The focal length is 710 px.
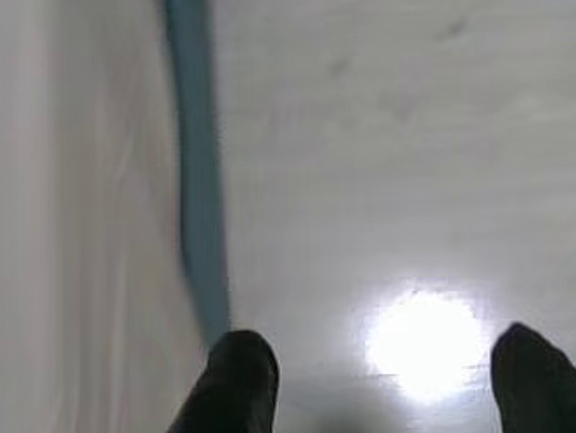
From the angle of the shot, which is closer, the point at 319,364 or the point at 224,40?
the point at 319,364

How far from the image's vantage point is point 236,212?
2.419 ft

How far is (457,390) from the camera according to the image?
65.2cm

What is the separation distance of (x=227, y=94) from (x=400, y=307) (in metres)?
0.306

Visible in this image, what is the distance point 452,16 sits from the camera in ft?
2.537

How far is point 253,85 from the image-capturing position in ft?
2.581

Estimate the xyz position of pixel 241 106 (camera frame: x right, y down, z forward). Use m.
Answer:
(-0.051, -0.120, 0.780)

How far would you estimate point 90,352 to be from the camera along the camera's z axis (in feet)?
0.959

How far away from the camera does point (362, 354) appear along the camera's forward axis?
675 mm

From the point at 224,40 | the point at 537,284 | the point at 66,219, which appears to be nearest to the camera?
the point at 66,219

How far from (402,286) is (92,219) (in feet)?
1.405

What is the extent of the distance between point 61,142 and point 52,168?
0.013m

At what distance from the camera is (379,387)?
0.666 metres

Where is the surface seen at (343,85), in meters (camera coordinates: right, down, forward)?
(0.061, -0.142, 0.768)

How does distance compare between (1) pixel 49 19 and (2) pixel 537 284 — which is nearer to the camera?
(1) pixel 49 19

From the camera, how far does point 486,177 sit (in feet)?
2.296

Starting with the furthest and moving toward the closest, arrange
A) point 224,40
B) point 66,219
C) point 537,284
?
1. point 224,40
2. point 537,284
3. point 66,219

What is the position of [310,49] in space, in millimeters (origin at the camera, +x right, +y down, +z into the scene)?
(26, -186, 792)

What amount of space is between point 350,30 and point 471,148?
0.647ft

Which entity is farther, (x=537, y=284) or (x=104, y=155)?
(x=537, y=284)

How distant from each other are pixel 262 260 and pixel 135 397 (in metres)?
0.399

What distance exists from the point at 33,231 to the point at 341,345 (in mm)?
444

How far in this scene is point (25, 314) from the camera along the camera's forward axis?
0.897 ft
